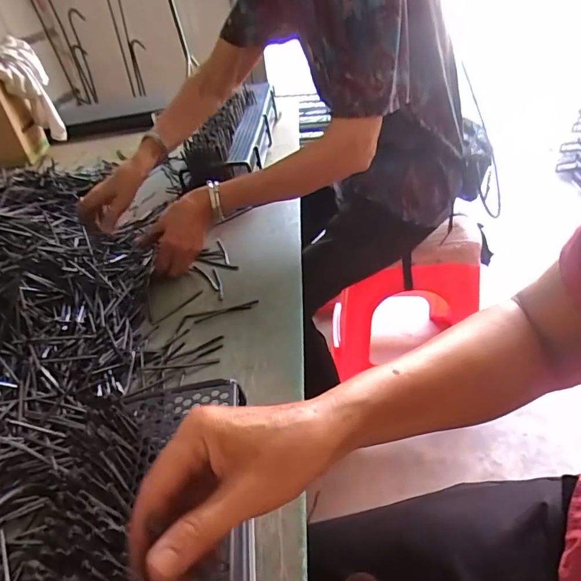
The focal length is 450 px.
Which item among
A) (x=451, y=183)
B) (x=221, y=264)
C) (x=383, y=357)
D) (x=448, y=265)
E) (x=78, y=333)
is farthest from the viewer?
(x=383, y=357)

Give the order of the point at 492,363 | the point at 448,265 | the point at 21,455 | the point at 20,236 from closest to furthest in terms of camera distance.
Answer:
1. the point at 492,363
2. the point at 21,455
3. the point at 20,236
4. the point at 448,265

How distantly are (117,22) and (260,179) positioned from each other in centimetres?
168.0

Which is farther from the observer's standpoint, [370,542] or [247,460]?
[370,542]

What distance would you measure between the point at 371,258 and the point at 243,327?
0.39 metres

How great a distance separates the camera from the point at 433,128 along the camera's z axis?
0.85m

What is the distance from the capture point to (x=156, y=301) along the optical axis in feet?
2.28

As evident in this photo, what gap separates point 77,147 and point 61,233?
32.50 inches

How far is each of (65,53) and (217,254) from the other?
1820 mm

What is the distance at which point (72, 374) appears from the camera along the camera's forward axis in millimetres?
548

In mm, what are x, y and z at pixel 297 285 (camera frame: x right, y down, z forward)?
(12, -6, 728)

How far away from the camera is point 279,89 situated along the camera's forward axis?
2261 mm

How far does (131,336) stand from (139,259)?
17.9 centimetres

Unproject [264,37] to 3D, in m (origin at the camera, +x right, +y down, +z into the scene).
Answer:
(-0.045, -0.442, 0.838)

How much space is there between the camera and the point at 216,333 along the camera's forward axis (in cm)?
61.4

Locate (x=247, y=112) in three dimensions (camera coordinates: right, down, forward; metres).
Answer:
(-0.108, -0.443, 1.180)

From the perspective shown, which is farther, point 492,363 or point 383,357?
point 383,357

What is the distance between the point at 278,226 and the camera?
85.7 cm

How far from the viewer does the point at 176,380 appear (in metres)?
0.55

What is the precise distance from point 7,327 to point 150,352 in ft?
0.61

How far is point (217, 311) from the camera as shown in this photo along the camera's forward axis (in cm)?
65.8

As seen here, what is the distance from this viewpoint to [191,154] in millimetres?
900

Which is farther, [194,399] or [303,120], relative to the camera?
[303,120]
